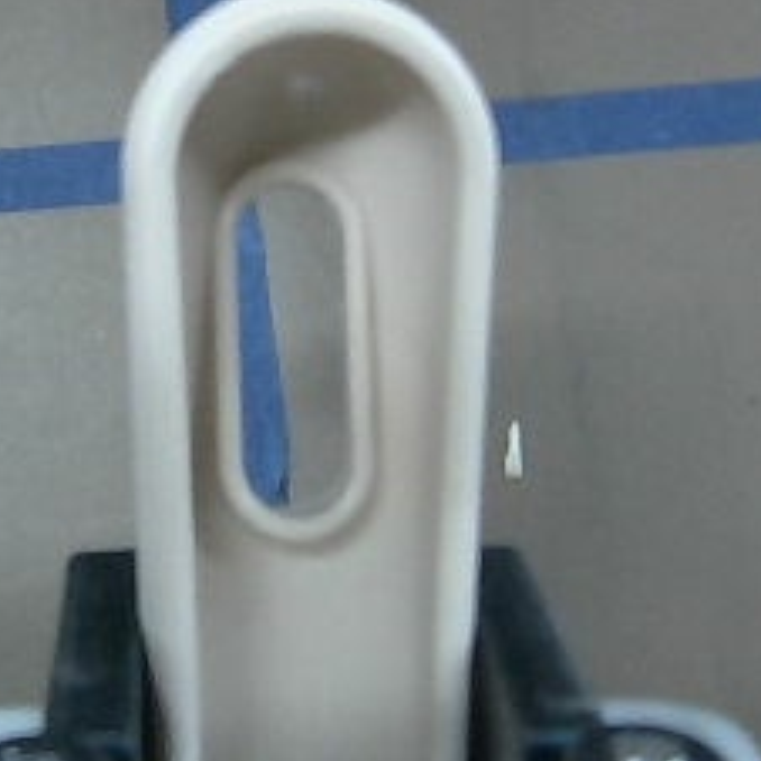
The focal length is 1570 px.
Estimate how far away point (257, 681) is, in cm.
16.0
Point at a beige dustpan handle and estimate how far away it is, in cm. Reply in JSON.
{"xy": [308, 634], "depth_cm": 15.9}
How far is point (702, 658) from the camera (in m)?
0.23
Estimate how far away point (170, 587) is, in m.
0.14
